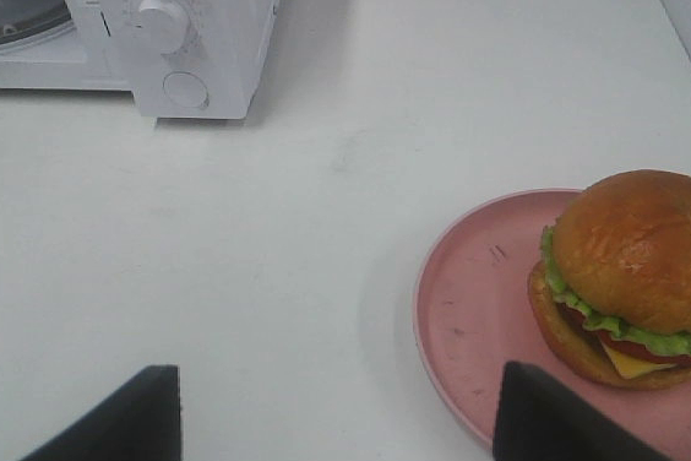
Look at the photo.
- Robot, how far forward along the gripper's axis is the pink plate at (484, 310) from your fingertips? Use m. Tell me briefly.
- Looks like 0.246 m.
- Robot, how far forward along the gripper's axis is the burger at (638, 281) from your fingertips? Use m. Tell me briefly.
- Looks like 0.159 m.
- left/right distance from the fingertips to the burger at (638, 281)
Use m. Tell me briefly.
- About 0.144 m right.
- Is the pink plate at (484, 310) to the gripper's left or to its right? Tell me briefly.
- Right!
